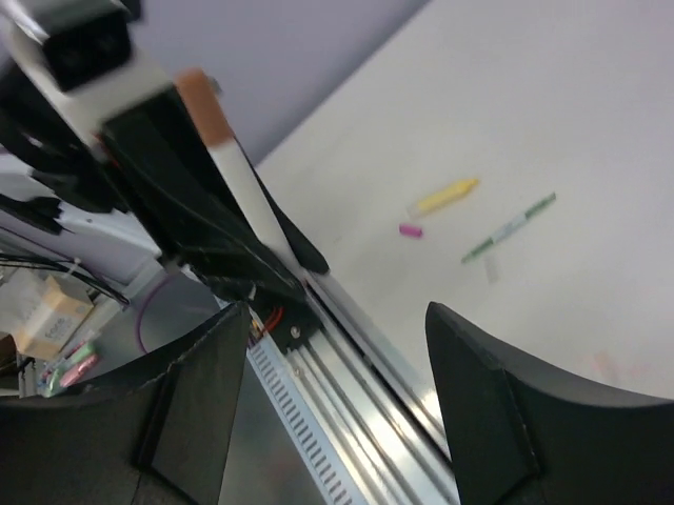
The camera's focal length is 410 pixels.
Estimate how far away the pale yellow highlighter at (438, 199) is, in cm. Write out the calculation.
Actual size ≈ 10.2 cm
Endpoints: (409, 214), (478, 180)
Size in pixels = √((478 - 409)² + (214 - 180)²) = 77 px
Depth = focal length · actual size / size in pixels = 410 · 10.2 / 77 = 54.3 cm
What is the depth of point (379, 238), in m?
0.590
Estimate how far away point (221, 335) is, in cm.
11.4
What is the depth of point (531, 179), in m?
0.523
